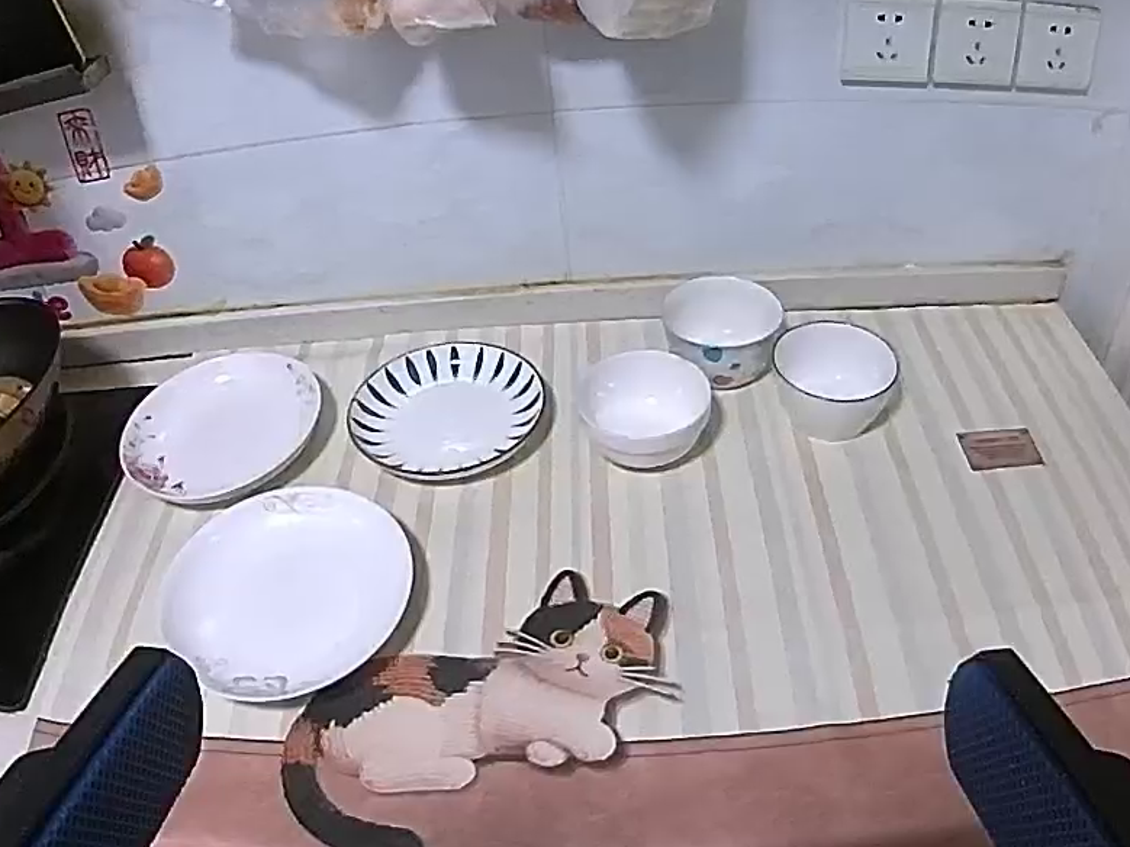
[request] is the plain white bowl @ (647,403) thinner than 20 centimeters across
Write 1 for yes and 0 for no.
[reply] 1
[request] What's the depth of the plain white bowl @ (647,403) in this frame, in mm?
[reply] about 831 millimeters
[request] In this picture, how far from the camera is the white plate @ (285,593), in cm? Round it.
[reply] about 71 centimeters
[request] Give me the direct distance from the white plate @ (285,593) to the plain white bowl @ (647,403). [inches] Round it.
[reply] about 14 inches
